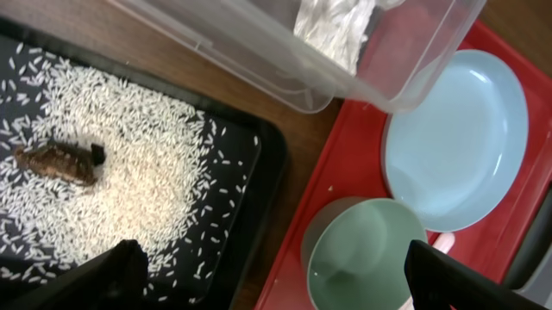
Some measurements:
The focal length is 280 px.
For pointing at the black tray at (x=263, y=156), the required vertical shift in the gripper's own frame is down.
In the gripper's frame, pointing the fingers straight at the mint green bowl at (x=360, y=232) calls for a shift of 8.6 cm to the right and 12.3 cm down.
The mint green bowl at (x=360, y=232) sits 21.2 cm from the gripper's fingertips.
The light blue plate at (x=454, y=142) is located 28.5 cm from the end effector's fingertips.
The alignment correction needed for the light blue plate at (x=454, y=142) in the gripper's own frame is 19.3 cm to the right and 4.7 cm down.
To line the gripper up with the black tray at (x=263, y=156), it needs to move 1.0 cm to the left.
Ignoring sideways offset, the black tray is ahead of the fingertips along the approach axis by 14.2 cm.
